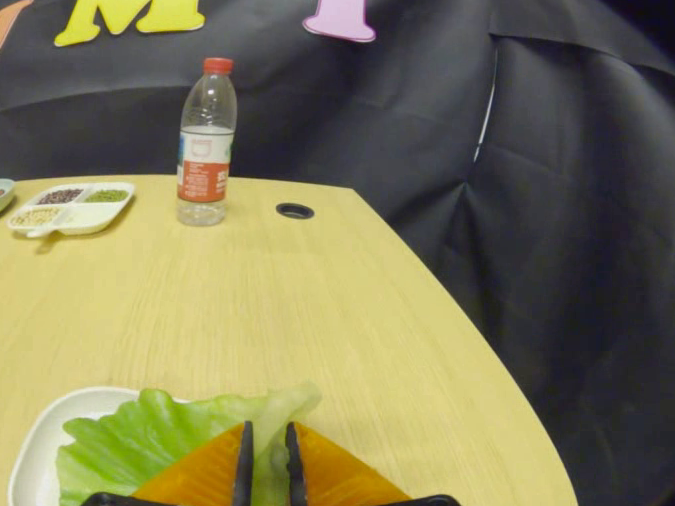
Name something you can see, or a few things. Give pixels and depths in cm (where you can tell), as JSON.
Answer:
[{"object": "white divided dish", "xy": [72, 206], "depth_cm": 32.8}, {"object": "white tray", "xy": [36, 479]}, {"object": "lettuce leaf", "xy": [141, 444]}, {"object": "wooden table", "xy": [255, 309], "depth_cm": 27.3}]

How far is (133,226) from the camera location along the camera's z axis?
1.166ft

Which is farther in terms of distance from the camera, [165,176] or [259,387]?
[165,176]

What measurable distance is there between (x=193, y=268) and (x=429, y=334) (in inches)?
9.93

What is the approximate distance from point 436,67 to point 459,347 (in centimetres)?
74.2

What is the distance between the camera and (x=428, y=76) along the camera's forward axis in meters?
0.660

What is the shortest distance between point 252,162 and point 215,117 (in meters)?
0.388

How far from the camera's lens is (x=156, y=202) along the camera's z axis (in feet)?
1.418

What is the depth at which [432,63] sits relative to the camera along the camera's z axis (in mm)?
639

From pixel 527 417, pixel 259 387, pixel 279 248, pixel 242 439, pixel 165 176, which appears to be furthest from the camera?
pixel 165 176

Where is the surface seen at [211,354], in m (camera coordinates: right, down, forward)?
(-0.090, 0.084, 0.211)

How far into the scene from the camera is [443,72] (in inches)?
25.66

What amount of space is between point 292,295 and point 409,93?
2.198ft

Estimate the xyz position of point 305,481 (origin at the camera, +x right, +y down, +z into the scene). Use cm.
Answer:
(-0.7, 8.8, 8.2)

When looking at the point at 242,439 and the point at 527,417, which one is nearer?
the point at 242,439

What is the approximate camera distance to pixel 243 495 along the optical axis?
0.225 ft

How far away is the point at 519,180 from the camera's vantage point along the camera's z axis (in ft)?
2.098

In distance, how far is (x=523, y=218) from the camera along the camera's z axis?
63.8 cm
